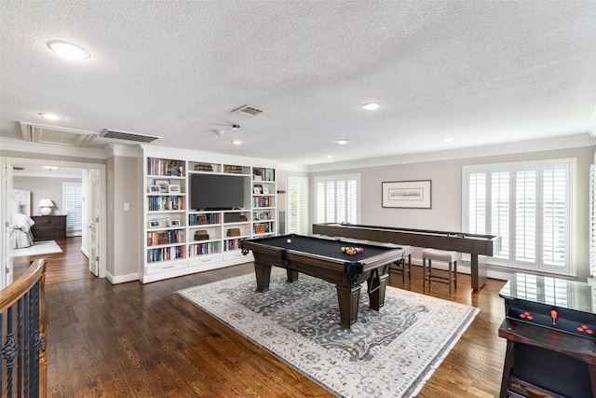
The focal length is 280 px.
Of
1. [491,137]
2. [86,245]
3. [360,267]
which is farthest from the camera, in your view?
[86,245]

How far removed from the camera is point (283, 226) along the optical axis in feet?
24.6

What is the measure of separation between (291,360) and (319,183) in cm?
582

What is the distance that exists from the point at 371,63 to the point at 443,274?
465cm

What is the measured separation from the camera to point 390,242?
5.26 m

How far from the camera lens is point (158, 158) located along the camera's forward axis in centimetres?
521

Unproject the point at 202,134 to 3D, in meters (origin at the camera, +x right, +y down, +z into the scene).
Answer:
(-1.39, -0.93, 4.14)

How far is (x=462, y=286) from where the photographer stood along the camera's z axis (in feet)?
15.2

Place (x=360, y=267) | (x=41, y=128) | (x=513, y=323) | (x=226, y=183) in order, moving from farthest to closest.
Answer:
(x=226, y=183) → (x=41, y=128) → (x=360, y=267) → (x=513, y=323)

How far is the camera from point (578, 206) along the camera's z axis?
14.0 feet

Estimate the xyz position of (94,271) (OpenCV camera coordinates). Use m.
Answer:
(-3.96, 1.41, 5.53)

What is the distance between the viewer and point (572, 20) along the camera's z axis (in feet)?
4.94

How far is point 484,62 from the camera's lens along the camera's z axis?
198 cm

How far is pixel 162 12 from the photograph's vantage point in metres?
1.44

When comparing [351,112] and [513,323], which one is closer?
[513,323]

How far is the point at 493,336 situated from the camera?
296cm

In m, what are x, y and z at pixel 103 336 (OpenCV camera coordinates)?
(-2.09, 1.47, 3.06)

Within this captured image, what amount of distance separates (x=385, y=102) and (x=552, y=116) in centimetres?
213

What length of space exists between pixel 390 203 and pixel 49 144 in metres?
6.50

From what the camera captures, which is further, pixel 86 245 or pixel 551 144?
pixel 86 245

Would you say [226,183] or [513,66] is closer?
[513,66]

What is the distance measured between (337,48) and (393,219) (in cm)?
523

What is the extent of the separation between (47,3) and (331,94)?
1939 mm
